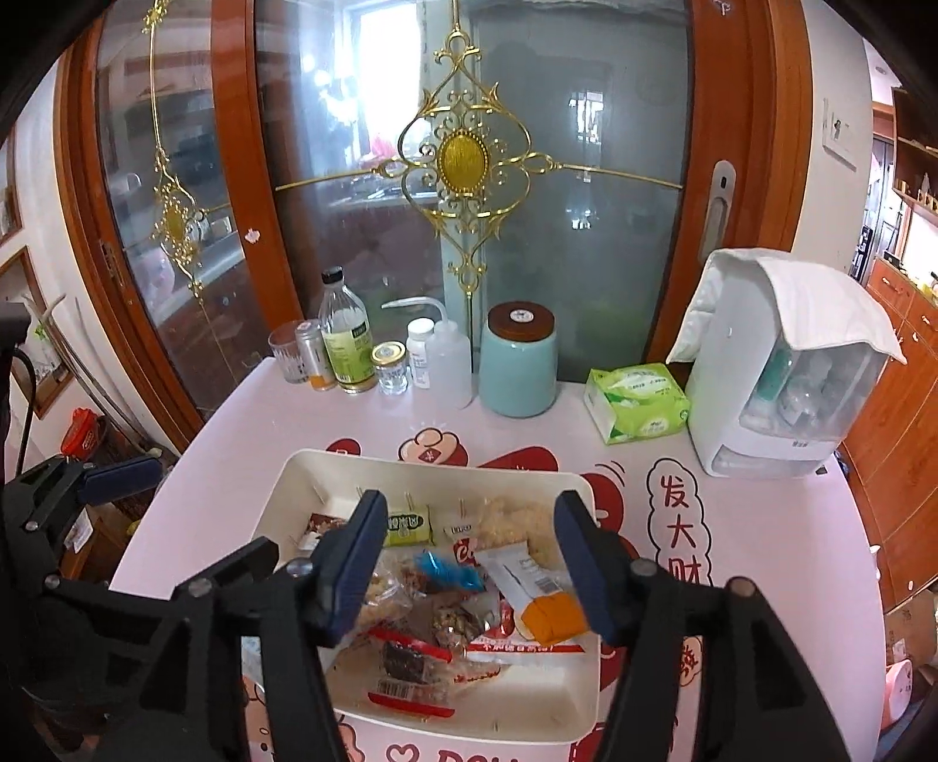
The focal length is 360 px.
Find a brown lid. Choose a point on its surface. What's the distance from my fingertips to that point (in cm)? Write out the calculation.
Where the fingertips would meet: at (473, 502), depth ≈ 12.9 cm
Brown lid: at (521, 322), depth ≈ 44.1 cm
Ahead = object depth - fingertip depth = 44.1 - 12.9 = 31.2 cm
Right of the fingertips ≈ 6.4 cm
Down from the fingertips ≈ -13.9 cm
Total distance = sqrt(ahead^2 + right^2 + down^2) = sqrt(31.2^2 + 6.4^2 + (-13.9)^2) = 34.8 cm
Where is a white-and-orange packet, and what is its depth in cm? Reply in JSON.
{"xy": [537, 592], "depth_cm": 24.7}
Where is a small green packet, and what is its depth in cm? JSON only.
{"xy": [408, 525], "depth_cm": 36.8}
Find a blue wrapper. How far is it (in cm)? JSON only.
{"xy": [449, 572], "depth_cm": 29.6}
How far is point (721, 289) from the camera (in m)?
0.354
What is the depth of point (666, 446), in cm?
45.3
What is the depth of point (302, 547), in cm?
34.9
